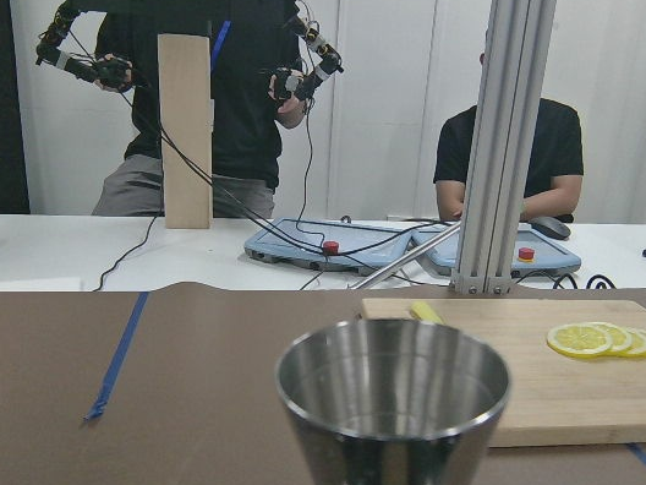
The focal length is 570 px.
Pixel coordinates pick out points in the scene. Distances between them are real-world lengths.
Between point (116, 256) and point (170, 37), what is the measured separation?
1.450 ft

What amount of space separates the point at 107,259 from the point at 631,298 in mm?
860

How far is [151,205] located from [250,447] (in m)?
1.10

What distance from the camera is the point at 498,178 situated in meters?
0.64

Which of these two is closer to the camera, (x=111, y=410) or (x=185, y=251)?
(x=111, y=410)

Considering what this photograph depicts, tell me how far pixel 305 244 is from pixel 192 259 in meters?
0.21

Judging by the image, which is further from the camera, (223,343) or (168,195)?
(168,195)

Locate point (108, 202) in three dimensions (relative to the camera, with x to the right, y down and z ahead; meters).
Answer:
(-0.522, -0.096, 1.408)

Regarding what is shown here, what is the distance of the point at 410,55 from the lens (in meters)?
2.50

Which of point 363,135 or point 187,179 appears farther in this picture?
point 363,135

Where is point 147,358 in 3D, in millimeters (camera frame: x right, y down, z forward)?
(-158, 104, 516)

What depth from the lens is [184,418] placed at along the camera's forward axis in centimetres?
43.2

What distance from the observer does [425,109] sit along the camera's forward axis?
257.9 centimetres

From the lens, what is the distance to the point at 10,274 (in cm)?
95.6

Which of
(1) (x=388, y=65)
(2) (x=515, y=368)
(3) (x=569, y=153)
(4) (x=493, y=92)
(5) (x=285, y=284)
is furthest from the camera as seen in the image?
(1) (x=388, y=65)

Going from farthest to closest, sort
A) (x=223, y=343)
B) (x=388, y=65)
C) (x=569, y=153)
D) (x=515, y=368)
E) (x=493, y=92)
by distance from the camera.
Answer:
(x=388, y=65) → (x=569, y=153) → (x=493, y=92) → (x=223, y=343) → (x=515, y=368)

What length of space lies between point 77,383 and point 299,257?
0.59 meters

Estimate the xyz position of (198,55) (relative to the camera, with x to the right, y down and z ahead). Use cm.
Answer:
(-24.7, -37.2, 115.6)

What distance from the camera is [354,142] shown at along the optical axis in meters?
2.58

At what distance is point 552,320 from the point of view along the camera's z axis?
0.59 meters

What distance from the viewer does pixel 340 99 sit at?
251.5 cm

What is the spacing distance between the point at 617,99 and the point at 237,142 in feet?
5.96

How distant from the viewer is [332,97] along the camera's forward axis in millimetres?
2506
